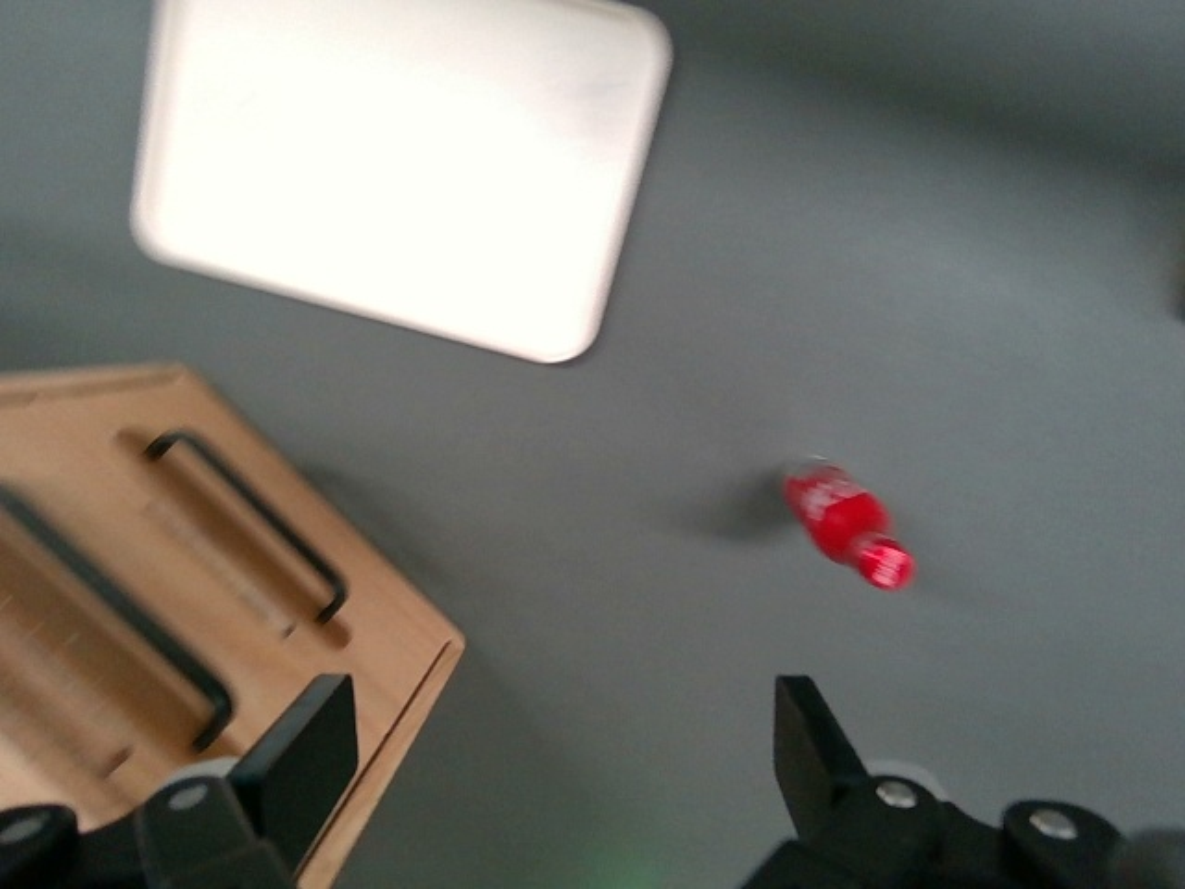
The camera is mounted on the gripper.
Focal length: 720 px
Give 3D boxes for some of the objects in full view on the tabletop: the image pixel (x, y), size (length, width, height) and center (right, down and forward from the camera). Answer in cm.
- red plastic bottle: [847, 523], [4.7, 4.2, 18.2], [17.4, 4.7, 50.3] cm

